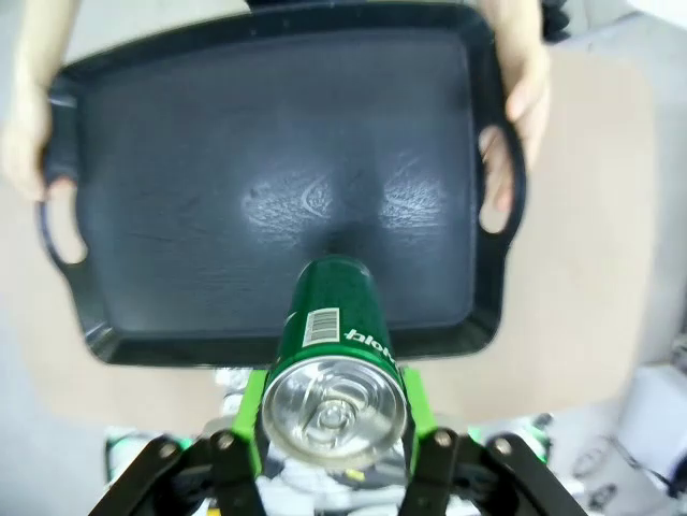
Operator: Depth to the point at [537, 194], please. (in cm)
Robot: 50.0 cm
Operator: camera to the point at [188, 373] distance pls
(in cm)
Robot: 58.1 cm
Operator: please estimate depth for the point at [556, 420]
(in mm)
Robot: 1671 mm
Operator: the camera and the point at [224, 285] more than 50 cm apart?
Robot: no
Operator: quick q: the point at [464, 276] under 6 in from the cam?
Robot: no
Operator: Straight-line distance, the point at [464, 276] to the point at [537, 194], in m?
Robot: 0.267 m
